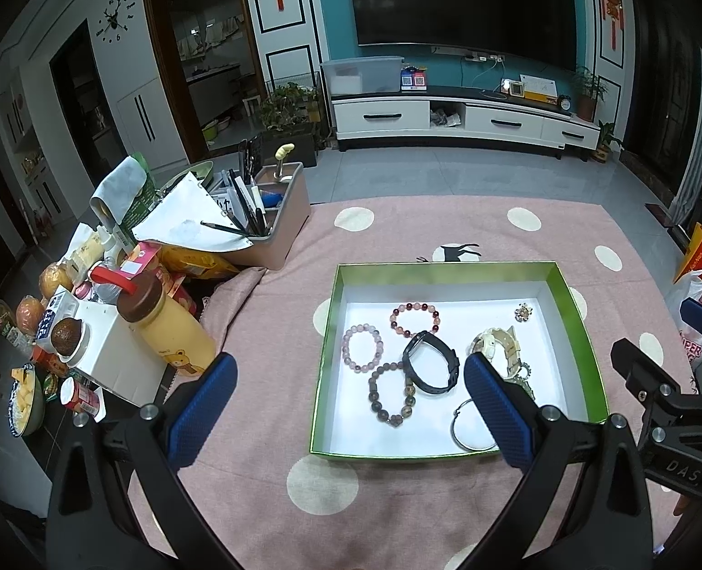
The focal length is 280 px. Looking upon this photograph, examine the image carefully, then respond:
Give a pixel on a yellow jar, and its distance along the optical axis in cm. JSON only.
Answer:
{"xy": [176, 332], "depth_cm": 27.3}

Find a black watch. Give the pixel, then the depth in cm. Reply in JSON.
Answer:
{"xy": [432, 368], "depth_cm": 29.7}

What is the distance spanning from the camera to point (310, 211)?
1.714 ft

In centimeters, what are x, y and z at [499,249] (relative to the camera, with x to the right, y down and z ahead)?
(24.0, -5.6, 40.7)

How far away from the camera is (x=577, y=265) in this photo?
0.360m

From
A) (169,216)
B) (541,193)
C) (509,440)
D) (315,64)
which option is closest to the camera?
(509,440)

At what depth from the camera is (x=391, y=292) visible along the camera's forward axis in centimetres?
34.4

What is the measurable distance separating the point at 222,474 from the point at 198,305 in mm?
265

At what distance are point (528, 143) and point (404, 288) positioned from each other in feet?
6.302

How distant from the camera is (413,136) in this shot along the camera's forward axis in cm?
161.1

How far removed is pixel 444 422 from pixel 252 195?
0.400 meters

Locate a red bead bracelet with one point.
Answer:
(416, 320)

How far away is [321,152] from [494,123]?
120.5cm

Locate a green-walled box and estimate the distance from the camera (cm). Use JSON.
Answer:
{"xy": [334, 314], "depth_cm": 29.5}

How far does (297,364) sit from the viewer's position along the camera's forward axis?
0.321 meters

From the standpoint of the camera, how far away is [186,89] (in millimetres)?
1744

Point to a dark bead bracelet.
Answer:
(391, 394)

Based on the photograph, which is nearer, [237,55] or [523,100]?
[523,100]

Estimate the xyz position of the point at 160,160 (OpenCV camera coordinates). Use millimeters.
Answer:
(-1862, -1195, 2065)

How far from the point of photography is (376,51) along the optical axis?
1.396 meters

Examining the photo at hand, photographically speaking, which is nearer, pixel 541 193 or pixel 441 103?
pixel 541 193

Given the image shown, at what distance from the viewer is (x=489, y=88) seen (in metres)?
1.481

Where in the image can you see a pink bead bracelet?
(362,348)
